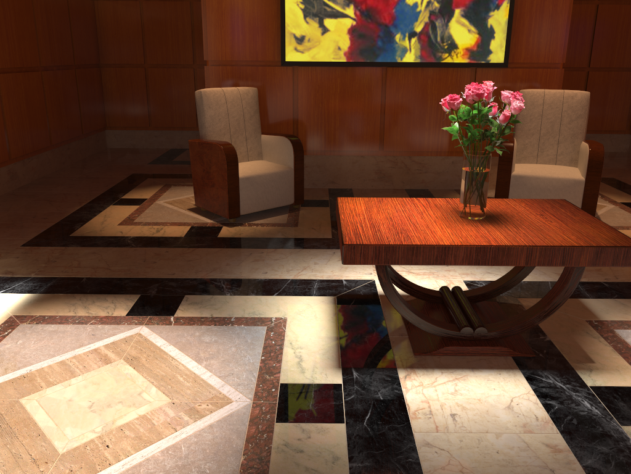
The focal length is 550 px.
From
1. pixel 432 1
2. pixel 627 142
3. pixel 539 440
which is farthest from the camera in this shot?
pixel 627 142

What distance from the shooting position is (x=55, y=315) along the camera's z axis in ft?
8.74

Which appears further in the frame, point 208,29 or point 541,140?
point 208,29

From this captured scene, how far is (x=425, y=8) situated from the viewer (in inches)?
184

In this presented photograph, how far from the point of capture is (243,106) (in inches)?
176

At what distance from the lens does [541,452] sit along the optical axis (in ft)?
5.81

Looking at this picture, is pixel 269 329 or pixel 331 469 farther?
pixel 269 329

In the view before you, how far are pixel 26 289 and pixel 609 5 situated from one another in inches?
280

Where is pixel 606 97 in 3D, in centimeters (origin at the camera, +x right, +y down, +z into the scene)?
(377, -153, 708)

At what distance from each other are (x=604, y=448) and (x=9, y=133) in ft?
16.8

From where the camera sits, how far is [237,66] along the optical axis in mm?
4881

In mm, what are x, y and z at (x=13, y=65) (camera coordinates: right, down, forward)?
(-2769, -1372, 5002)

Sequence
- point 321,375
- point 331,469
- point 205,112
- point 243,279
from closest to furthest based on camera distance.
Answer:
point 331,469 < point 321,375 < point 243,279 < point 205,112

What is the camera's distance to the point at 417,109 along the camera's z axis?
4.98 meters

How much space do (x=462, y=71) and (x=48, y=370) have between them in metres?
4.06

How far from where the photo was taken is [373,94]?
4944 mm

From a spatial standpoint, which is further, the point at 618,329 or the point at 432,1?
the point at 432,1

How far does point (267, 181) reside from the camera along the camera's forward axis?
13.9 ft

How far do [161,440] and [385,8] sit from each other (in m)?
3.97

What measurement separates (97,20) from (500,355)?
648 cm

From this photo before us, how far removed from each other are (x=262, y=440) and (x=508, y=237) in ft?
3.96

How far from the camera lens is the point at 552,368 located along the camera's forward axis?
7.38 ft

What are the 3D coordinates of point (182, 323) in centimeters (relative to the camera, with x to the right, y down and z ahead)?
(-63, 52, 260)
